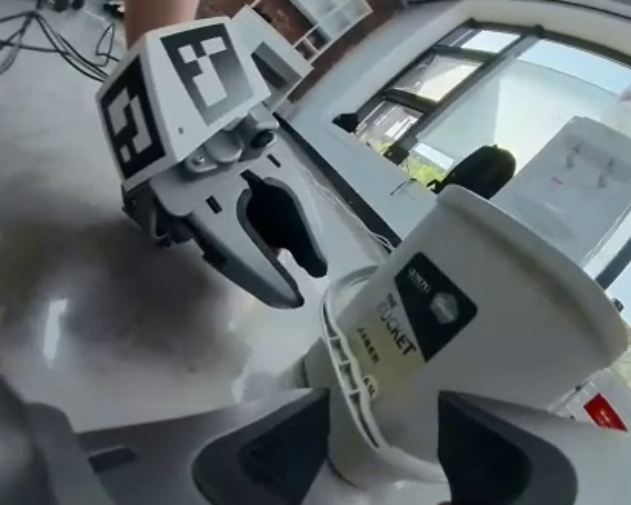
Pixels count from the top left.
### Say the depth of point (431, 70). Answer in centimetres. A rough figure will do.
200 centimetres

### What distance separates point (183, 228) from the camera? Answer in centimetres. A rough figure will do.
14 centimetres

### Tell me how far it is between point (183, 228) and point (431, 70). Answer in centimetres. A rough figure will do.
299 centimetres

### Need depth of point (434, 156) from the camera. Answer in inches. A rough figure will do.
60 inches

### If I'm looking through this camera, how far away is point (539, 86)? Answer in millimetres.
1042 millimetres

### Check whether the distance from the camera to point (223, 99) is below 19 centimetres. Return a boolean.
true

